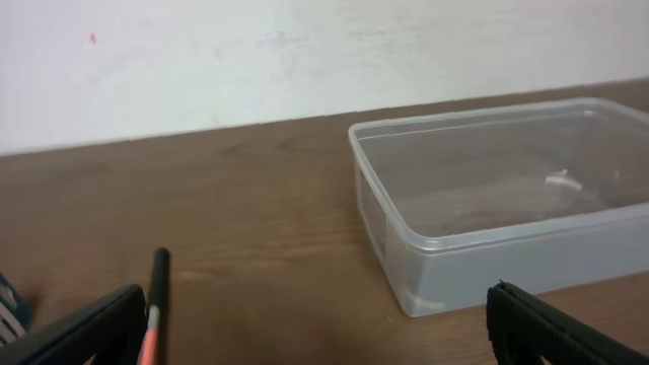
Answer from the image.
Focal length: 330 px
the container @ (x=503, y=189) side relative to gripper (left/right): right
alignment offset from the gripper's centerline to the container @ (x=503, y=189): right: 22.2 cm; down: 11.6 cm
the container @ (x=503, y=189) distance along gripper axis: 29.7 cm
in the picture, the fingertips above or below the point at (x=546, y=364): above
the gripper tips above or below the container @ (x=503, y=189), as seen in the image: below
